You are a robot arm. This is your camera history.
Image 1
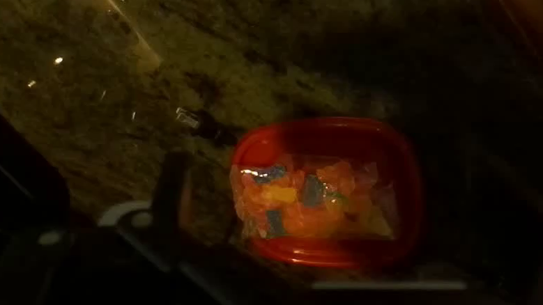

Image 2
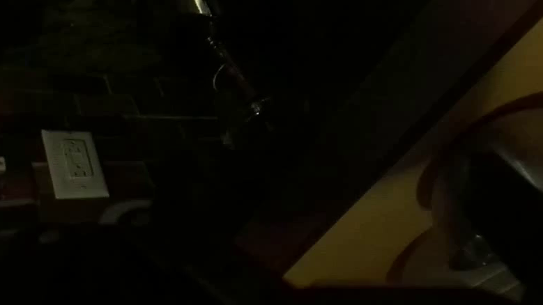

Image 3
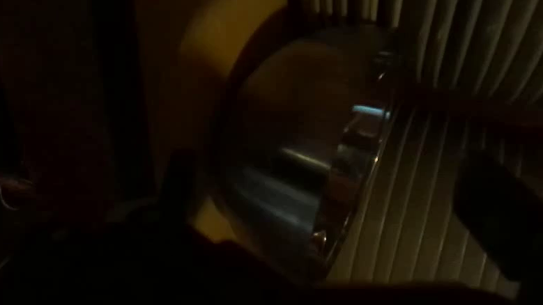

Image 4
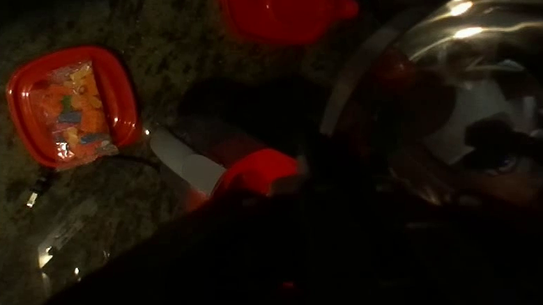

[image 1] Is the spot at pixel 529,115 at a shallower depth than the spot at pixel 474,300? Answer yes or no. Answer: No
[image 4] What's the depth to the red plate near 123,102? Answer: 69.1 cm
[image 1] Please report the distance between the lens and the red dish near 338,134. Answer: 40.6 cm
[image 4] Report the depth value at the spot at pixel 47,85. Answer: 64.0 cm
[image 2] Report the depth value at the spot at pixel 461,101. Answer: 25.6 cm
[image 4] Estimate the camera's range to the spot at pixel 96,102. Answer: 66.8 cm
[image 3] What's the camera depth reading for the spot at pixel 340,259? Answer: 32.5 cm
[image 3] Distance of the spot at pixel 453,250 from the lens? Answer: 30.6 cm
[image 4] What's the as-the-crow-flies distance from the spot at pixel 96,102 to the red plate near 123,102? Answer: 3.8 cm
